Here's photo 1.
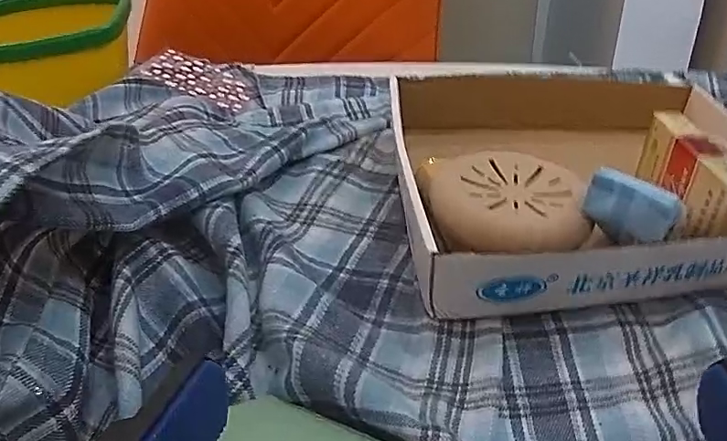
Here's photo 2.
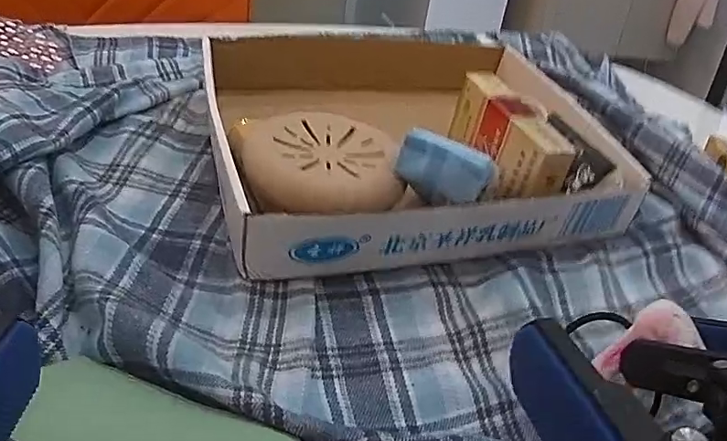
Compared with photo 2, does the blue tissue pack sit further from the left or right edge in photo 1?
left
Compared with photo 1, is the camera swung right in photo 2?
yes
